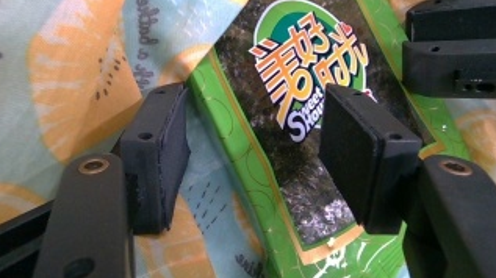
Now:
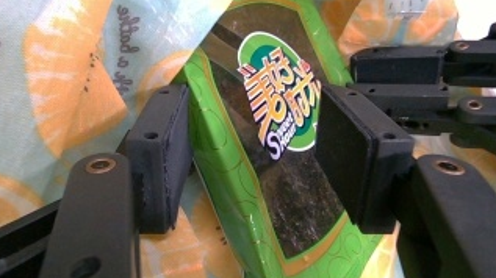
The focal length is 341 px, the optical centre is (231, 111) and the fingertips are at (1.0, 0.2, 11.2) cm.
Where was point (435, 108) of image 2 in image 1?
out of view
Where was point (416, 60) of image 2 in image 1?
[492, 9]
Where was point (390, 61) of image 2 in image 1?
[457, 13]
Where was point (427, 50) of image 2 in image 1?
out of view
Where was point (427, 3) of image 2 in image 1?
out of view
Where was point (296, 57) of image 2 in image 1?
[333, 20]
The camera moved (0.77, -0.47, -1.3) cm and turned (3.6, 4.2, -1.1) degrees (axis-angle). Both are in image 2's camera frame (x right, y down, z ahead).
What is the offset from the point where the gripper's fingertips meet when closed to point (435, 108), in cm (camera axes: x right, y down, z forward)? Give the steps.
Match in image 1: out of view, so can't triangulate
Depth ~ 13.6 cm
Right of the camera = (x - centre x) * depth / focal length = (435 - 231) * 13.6 / 341 = 8.1 cm
Down from the camera = (y - centre y) * depth / focal length = (108 - 111) * 13.6 / 341 = -0.1 cm
Offset = (right, down, depth) - fingertips = (8.1, -0.1, 13.6) - (1.0, 0.2, 11.2) = (7.1, -0.3, 2.4) cm
Between the fingers? no
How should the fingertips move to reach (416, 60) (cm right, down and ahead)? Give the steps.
Match in image 1: (492, 9)
Lens distortion: small
With the camera's turn undone = (492, 9) rotated by (-3.6, -4.2, 1.1) degrees = (452, 41)
Disparity in x = 452 - 416 = 36 px
Pixels from centre = 452 - 231 = 221 px
Depth = (focal length * move right - pixels from centre * move ahead) / disparity = (341 * 0.77 - 221 * (-1.3)) / 36 = (262.57 - (-287.3)) / 36 = 549.87 / 36 = 15.3 cm
Right of the camera = (x - centre x) * depth / focal length = (416 - 231) * 15.3 / 341 = 8.3 cm
Down from the camera = (y - centre y) * depth / focal length = (60 - 111) * 15.3 / 341 = -2.3 cm
Offset = (right, down, depth) - fingertips = (8.3, -2.3, 15.3) - (1.0, 0.2, 11.2) = (7.3, -2.5, 4.1) cm
Between the fingers? no
